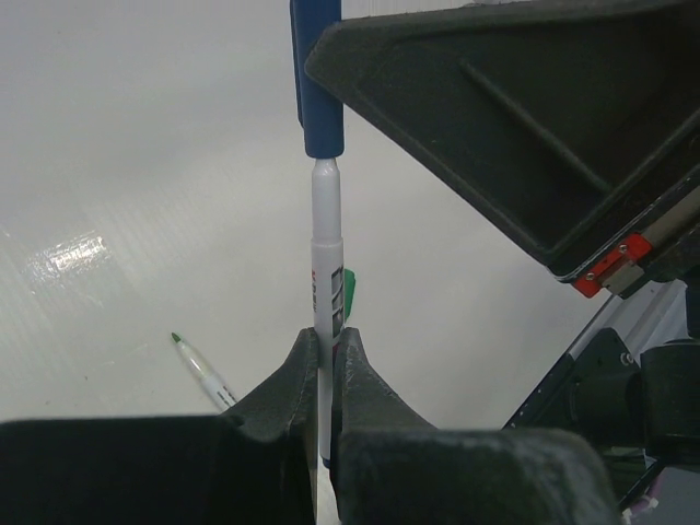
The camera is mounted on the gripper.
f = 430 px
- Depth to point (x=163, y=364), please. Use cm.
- It's about 26.6 cm away.
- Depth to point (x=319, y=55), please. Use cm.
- It's about 9.7 cm away.
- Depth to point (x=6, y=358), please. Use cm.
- It's about 23.3 cm away.
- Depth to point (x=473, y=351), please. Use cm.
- It's about 37.5 cm away.
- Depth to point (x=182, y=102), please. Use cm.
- It's about 32.6 cm away.
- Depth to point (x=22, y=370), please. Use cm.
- It's about 23.5 cm away.
